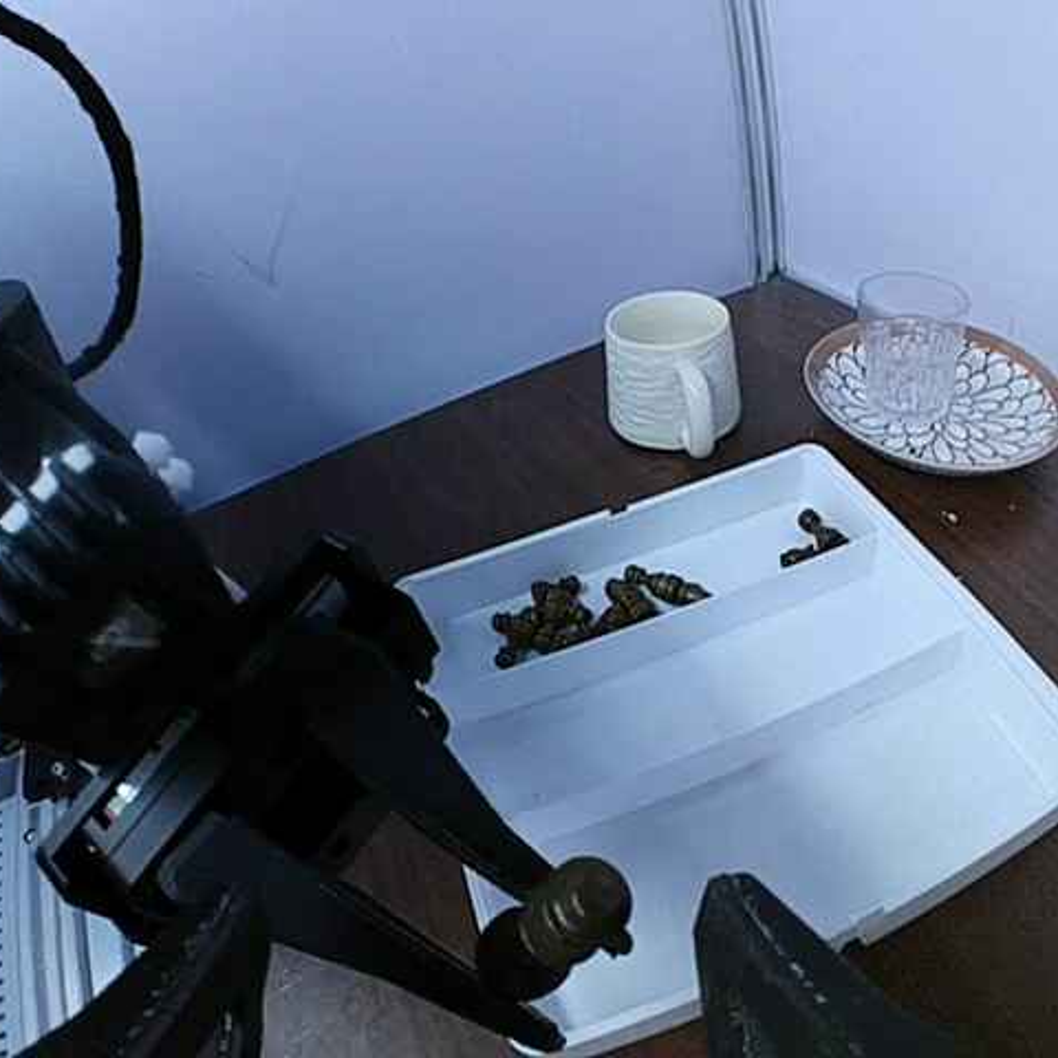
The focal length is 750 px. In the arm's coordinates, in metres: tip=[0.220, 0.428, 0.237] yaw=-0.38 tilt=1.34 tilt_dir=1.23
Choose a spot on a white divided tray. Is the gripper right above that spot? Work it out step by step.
White divided tray: pixel (829, 728)
Going straight down, the gripper lands at: (516, 976)
Offset right in the picture ≈ 0.129 m
Offset up in the picture ≈ 0.158 m
Picture right, in the arm's axes = (cos(yaw), sin(yaw)) = (cos(-0.38), sin(-0.38)) = (0.929, -0.371)
Picture up, in the arm's axes = (-sin(yaw), cos(yaw)) = (0.371, 0.929)
Move = offset right · picture right + offset up · picture up = 0.129 · (0.929, -0.371) + 0.158 · (0.371, 0.929) = (0.178, 0.099) m
Target = tip + move = (0.220, 0.428) + (0.178, 0.099) = (0.398, 0.527) m
Length of the move = √(0.178² + 0.099²) = 0.204 m
Lined up (within 0.02 m)? 0.204 ≥ 0.02, so no
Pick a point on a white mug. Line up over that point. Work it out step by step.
White mug: pixel (673, 384)
Going straight down, the gripper lands at: (516, 976)
Offset right in the picture ≈ 0.107 m
Offset up in the picture ≈ 0.406 m
Picture right, in the arm's axes = (cos(yaw), sin(yaw)) = (cos(-0.38), sin(-0.38)) = (0.929, -0.371)
Picture up, in the arm's axes = (-sin(yaw), cos(yaw)) = (0.371, 0.929)
Move = offset right · picture right + offset up · picture up = 0.107 · (0.929, -0.371) + 0.406 · (0.371, 0.929) = (0.250, 0.337) m
Target = tip + move = (0.220, 0.428) + (0.250, 0.337) = (0.470, 0.765) m
Length of the move = √(0.250² + 0.337²) = 0.420 m
Already lined up (within 0.02 m)? 0.420 ≥ 0.02, so no
